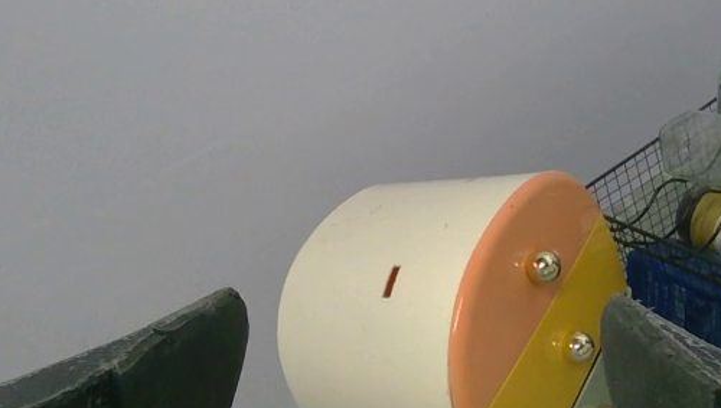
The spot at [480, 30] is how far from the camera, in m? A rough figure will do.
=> 0.65 m
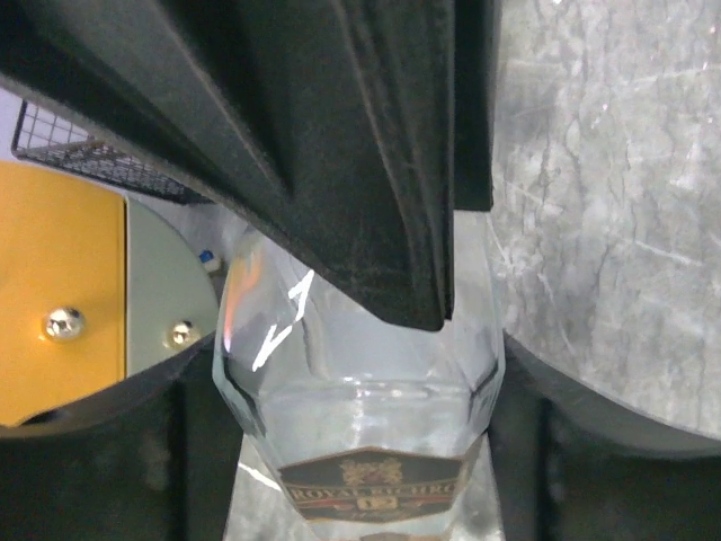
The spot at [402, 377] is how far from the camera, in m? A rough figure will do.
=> 0.10 m
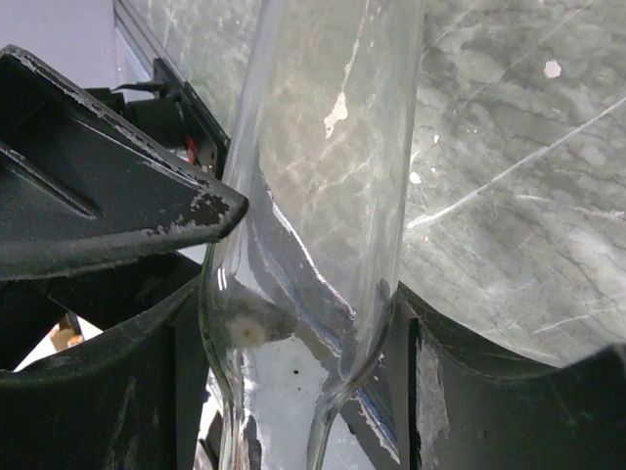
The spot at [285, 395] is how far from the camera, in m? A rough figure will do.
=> 0.11 m
